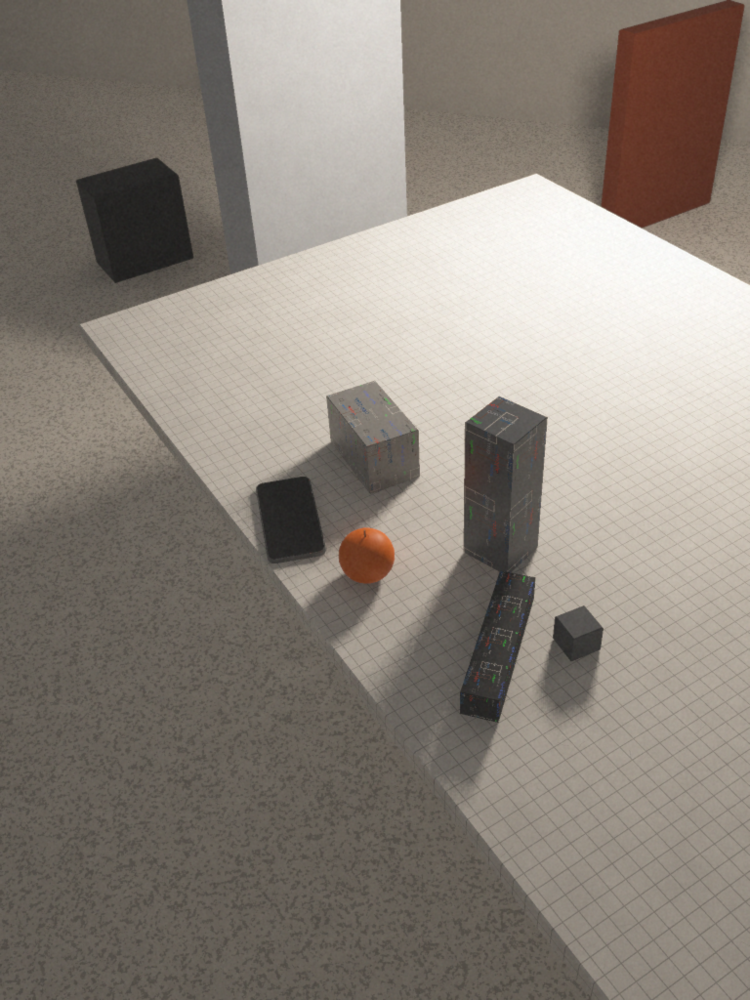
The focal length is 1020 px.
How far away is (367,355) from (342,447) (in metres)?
0.262

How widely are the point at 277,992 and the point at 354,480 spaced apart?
767 millimetres

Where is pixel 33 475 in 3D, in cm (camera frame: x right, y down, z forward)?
(-82.1, -6.0, 244.7)

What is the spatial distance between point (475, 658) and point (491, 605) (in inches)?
3.15

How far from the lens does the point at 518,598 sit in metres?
1.162

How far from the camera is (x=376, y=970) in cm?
151.5

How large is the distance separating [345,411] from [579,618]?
44.1cm

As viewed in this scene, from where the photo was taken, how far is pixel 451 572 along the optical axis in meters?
1.251

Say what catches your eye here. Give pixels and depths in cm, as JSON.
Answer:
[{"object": "box", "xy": [497, 646], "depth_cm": 110.9}]

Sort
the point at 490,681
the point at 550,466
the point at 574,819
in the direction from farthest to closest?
the point at 550,466 → the point at 490,681 → the point at 574,819

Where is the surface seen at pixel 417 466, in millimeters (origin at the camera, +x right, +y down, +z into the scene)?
(57, -46, 1377)

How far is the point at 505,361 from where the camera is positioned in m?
1.592

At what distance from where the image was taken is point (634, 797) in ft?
3.297

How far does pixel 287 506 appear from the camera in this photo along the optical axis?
1347mm

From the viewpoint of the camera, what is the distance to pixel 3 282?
125.21 inches

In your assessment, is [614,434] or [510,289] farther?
[510,289]

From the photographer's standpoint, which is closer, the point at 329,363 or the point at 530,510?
the point at 530,510

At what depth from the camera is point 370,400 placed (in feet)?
4.566
